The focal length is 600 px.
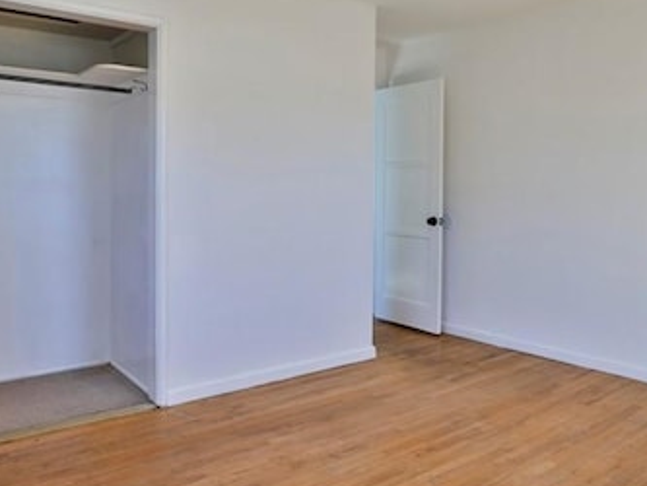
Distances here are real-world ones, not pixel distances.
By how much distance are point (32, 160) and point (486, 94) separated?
10.9ft

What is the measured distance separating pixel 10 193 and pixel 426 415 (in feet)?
9.40

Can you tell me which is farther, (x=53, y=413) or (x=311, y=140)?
(x=311, y=140)

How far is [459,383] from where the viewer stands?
3.79 m

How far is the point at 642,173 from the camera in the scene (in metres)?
3.80

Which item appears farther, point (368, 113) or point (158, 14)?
point (368, 113)

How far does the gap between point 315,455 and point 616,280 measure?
2.42 metres

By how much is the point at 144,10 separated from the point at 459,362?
120 inches

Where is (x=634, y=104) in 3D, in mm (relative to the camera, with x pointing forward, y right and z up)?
(3802, 2005, 899)

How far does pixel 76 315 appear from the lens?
4.11 m

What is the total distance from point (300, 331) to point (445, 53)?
2632 mm

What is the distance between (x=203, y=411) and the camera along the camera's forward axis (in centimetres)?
335

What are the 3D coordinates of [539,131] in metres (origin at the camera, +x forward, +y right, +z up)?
(4.33, 1.58, 0.82)

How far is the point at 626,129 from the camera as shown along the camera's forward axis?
3.85m

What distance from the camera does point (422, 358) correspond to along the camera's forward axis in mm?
4353

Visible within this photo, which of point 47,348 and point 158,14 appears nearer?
point 158,14

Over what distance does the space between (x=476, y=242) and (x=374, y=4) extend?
200 centimetres

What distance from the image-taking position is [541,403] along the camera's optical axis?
11.4ft

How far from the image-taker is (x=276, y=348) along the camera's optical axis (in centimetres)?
387

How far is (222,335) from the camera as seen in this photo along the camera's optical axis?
3619 mm

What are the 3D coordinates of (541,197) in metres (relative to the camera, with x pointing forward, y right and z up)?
(4.36, 1.59, 0.34)
